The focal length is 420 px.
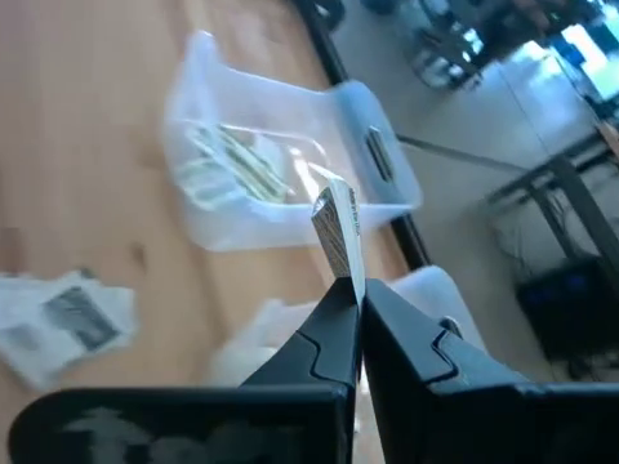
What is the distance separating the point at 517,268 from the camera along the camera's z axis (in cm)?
264.8

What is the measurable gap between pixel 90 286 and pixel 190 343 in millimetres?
67

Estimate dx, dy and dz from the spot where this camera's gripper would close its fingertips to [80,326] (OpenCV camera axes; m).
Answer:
(-0.137, 0.033, 0.120)

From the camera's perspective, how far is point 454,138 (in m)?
3.009

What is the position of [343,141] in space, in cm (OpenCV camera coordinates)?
(3.5, -9.3, 43.0)

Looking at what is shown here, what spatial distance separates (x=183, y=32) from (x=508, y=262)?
2678 millimetres

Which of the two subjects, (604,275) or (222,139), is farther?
(604,275)

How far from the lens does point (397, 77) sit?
2.899 meters

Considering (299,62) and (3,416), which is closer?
(3,416)

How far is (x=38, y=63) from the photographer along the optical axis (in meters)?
0.291

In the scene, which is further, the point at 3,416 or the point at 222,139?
the point at 222,139

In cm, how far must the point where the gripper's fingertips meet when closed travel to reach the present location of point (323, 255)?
26.8

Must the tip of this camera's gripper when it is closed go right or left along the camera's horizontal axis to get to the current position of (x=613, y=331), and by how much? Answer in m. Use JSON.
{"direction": "right", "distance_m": 1.598}

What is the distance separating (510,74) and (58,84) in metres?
4.160

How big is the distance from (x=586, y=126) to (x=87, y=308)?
3.863 meters

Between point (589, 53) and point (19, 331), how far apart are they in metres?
4.231

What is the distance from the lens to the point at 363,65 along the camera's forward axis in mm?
2649

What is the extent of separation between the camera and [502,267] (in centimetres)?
256.0

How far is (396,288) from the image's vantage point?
0.329m

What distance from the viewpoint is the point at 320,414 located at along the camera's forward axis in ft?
0.110

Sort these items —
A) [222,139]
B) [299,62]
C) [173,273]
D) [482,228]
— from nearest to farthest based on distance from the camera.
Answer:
[173,273], [222,139], [299,62], [482,228]

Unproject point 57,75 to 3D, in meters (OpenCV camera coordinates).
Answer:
(-0.175, -0.109, 0.297)

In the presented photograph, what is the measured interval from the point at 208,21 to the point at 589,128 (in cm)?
363.7

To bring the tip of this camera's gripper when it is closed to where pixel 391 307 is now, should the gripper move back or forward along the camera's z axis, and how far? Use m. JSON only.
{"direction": "back", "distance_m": 0.022}

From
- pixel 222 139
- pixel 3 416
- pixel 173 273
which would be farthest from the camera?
pixel 222 139

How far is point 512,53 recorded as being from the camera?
3.209 m

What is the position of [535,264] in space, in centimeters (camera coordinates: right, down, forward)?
(146.0, 21.2, 264.2)
